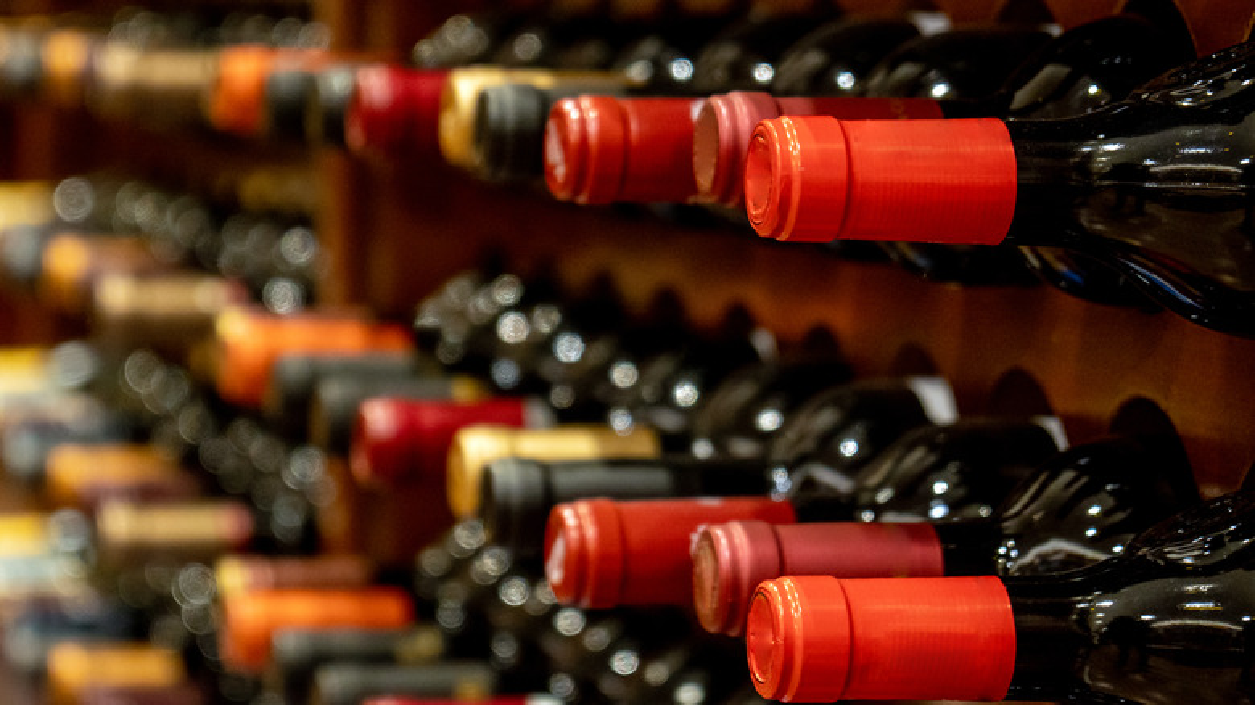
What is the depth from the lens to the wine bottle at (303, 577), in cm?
161.1
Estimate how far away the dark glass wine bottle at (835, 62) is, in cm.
102.6
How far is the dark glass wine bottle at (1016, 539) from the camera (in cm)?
91.5
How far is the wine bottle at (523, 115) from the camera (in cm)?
117.2
